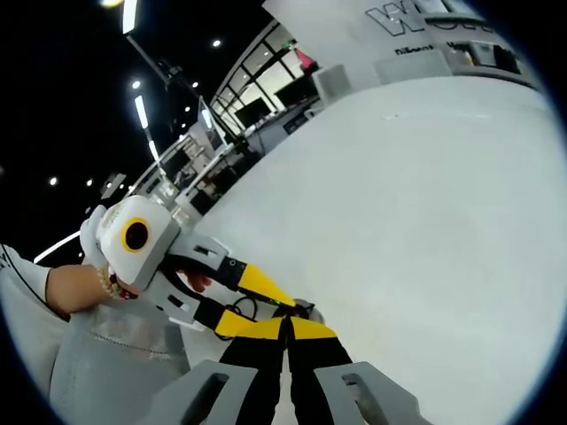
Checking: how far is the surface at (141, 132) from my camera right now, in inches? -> 111.0 in.
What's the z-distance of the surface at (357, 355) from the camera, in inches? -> 3.9 in.
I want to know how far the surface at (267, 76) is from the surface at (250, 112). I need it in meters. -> 1.434 m.
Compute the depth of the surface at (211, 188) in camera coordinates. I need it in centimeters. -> 402.8 cm.
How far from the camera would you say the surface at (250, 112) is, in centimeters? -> 234.9 cm.
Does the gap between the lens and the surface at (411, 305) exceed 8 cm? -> Yes.
